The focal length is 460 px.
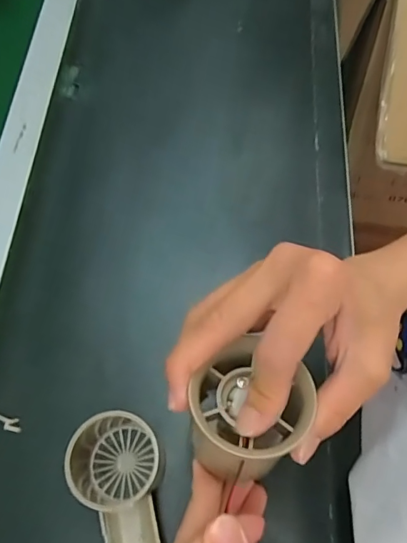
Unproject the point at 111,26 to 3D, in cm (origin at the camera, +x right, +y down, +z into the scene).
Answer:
(-10.4, -27.9, 53.4)

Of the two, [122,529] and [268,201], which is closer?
[122,529]

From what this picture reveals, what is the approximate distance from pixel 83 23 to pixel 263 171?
0.901 ft

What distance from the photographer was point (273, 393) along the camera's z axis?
193 mm

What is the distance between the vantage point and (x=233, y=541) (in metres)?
0.188

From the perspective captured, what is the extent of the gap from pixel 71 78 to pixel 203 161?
0.566 feet

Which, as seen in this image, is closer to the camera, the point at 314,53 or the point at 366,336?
the point at 366,336

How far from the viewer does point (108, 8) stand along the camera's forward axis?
546mm

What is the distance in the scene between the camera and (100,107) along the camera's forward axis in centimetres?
48.8

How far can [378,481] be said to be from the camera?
0.236m

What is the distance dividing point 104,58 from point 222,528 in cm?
48.1

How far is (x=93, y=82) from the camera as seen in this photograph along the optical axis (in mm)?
501

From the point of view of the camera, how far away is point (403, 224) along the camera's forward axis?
0.735m

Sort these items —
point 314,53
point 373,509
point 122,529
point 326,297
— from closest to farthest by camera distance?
point 326,297, point 373,509, point 122,529, point 314,53

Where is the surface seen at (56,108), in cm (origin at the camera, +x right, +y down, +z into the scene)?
(-15.0, -16.6, 48.1)

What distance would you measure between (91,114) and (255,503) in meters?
0.400

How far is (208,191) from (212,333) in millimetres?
282

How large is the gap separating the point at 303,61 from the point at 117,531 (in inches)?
18.94

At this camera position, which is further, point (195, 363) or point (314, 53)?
point (314, 53)

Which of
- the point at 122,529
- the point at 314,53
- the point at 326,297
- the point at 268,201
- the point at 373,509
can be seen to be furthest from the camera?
the point at 314,53

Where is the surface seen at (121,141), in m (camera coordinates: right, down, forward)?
(-0.082, -0.130, 0.470)

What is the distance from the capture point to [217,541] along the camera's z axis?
187mm

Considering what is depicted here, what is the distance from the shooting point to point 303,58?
1.680 feet
